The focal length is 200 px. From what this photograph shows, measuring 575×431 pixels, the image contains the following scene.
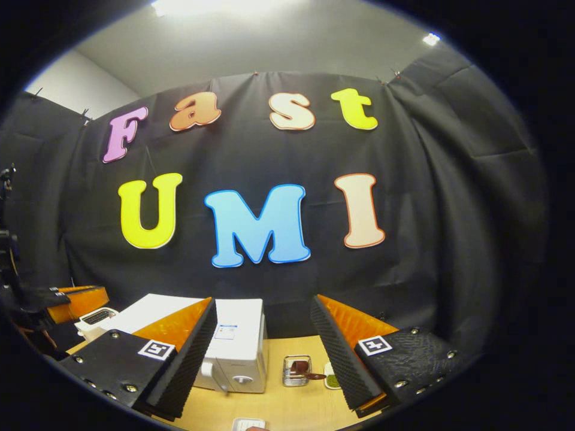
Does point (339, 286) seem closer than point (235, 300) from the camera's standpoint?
No

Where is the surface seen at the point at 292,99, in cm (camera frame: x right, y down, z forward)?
(4.2, -56.6, 67.8)

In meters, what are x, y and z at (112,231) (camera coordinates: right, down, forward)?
(-0.692, 0.069, 0.523)

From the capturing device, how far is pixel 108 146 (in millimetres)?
536

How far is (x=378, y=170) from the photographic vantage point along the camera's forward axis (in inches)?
26.24

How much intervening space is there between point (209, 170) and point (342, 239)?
1.739 feet

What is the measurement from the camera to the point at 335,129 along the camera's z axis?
2.223ft

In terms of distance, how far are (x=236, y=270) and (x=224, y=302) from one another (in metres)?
0.134

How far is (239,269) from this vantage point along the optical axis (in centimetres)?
59.0

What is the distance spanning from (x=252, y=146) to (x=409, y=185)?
63.7 cm

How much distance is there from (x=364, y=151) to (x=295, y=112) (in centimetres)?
32.5

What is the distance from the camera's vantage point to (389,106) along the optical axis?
0.701 meters

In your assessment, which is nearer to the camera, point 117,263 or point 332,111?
point 117,263

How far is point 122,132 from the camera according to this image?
55.4 cm

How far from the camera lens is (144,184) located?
564 mm

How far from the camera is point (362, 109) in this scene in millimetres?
700
